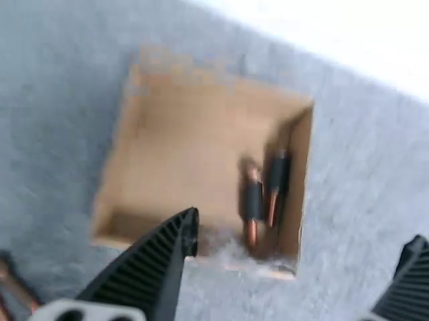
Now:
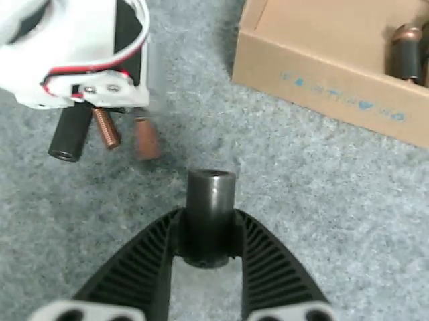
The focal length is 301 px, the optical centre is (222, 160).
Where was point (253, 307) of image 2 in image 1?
on the gripper
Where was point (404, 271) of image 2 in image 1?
out of view
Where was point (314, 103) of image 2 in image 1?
hidden
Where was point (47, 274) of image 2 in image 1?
out of view
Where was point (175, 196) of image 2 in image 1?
out of view
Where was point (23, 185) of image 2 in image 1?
out of view
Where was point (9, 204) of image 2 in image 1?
out of view
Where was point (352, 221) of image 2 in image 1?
out of view
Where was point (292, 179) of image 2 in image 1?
out of view
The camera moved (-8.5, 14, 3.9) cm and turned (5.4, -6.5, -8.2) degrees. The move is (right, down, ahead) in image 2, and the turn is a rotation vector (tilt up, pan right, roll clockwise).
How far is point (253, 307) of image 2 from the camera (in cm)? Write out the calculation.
Match in image 1: it moves with the camera, so can't triangulate
Depth ≈ 7.9 cm
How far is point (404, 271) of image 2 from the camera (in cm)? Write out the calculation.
Match in image 1: out of view, so can't triangulate
Depth ≈ 18.5 cm
